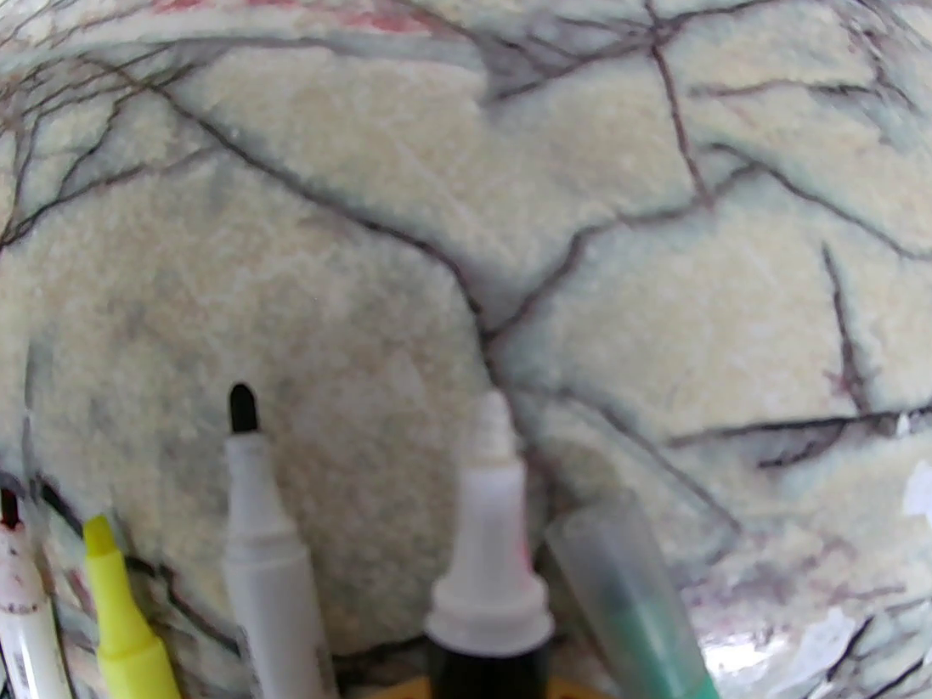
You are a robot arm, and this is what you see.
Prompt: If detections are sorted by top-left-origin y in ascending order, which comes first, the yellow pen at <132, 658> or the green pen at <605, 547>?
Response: The green pen.

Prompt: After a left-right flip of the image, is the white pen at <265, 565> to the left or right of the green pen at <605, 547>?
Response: Right.

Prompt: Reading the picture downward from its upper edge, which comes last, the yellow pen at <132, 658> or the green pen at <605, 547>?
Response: The yellow pen.

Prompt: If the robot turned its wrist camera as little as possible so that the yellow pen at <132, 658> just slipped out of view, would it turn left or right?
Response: Right.

